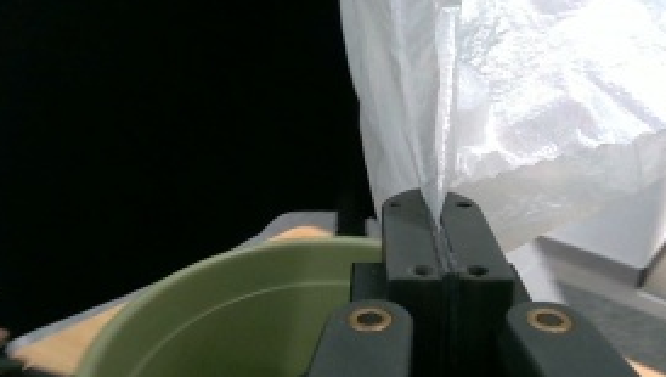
**Roughly how much farther back than the bucket at (219, 339) is the surface at (69, 88), in centimetres? No need to be exact. Say it as you would aloud.**
Sixty-six centimetres.

**Find which of the surface at (630, 271) and the surface at (326, 288) lies farther from the camera.**
The surface at (630, 271).

**The surface at (343, 271) is how far from the bucket at (219, 339), in centimetres? No need to be exact. Say it as you would aloud.**
Nine centimetres.

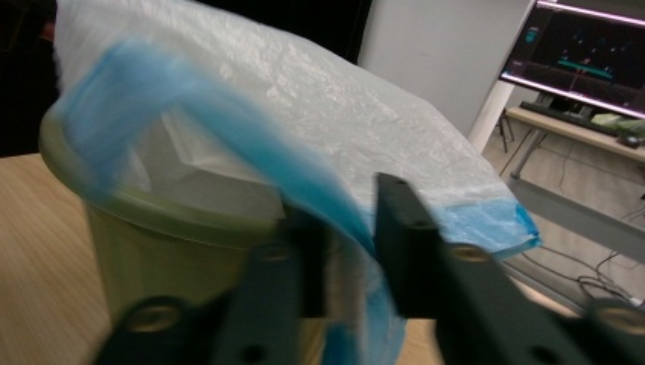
**Find which of the lit monitor at (581, 49) and the surface at (55, 221) lies farther from the camera.**
The lit monitor at (581, 49).

**The lit monitor at (581, 49) is how far from the surface at (142, 209), in centimetres? No need to be exact. Say it as you would aloud.**
One hundred eighty-three centimetres.

